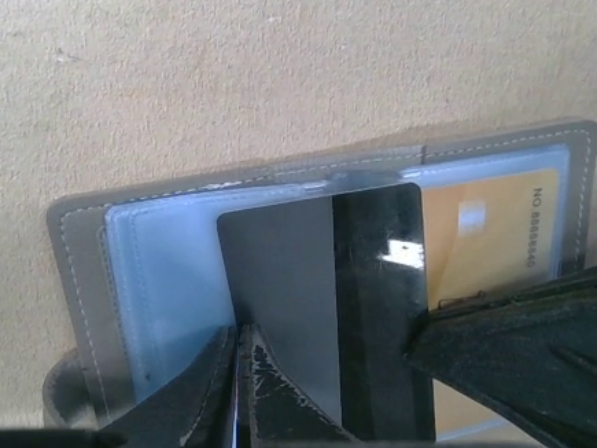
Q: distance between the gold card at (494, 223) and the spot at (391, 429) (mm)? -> approximately 73 mm
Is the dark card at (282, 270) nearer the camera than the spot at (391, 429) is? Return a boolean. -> true
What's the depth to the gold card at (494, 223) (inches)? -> approximately 6.3 in
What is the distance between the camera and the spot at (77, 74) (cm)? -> approximately 12.3 cm
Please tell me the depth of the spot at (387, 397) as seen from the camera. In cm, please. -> approximately 16.7 cm
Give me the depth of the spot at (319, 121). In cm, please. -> approximately 14.6 cm
